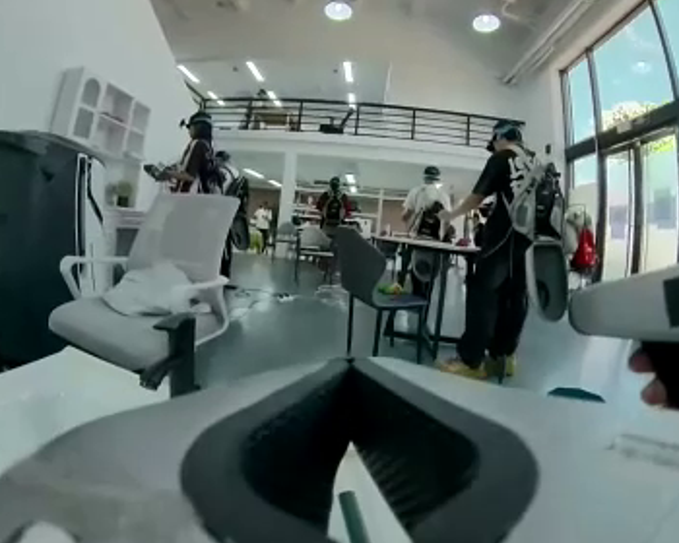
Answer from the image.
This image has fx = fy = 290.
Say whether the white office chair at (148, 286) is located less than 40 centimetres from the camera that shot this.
no

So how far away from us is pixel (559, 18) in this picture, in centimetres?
The depth is 278.9 centimetres.

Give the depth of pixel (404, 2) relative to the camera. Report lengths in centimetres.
Looks like 429.4 centimetres.

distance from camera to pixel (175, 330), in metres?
0.389 metres or so.

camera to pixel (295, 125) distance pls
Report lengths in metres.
It's about 5.591 metres away.

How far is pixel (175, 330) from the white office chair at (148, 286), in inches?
It's about 27.1 inches.

